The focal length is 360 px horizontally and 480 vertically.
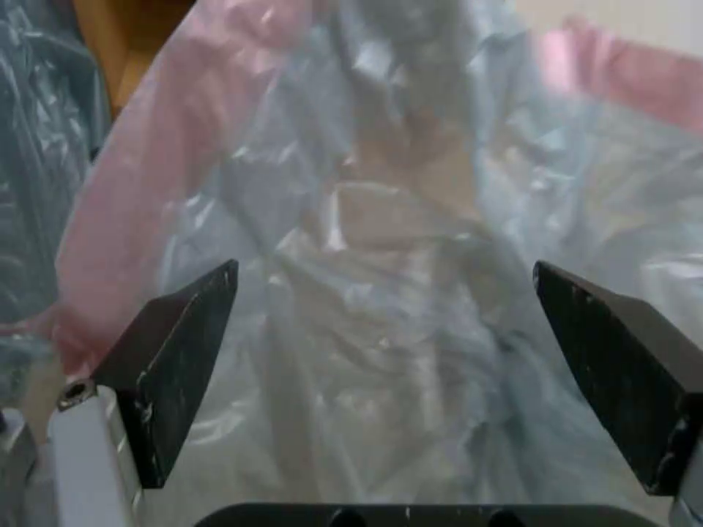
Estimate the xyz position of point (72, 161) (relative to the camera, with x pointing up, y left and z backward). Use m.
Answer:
(0.073, 0.256, -0.330)

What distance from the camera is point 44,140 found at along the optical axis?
0.308 metres

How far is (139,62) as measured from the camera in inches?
16.59

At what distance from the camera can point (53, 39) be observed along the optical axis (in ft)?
1.042

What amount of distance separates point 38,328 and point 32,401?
57mm

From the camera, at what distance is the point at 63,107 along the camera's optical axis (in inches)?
12.95

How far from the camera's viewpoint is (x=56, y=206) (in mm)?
316

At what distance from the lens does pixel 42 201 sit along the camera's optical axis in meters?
0.307

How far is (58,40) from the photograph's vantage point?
32.1cm

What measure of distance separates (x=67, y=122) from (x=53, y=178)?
0.046m

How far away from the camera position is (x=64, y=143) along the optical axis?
1.061ft

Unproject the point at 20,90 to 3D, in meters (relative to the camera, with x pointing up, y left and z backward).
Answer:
(0.109, 0.270, -0.294)

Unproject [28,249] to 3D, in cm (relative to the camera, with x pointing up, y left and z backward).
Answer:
(1.1, 27.4, -30.5)

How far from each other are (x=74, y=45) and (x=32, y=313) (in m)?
0.188

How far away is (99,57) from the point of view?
1.144 ft
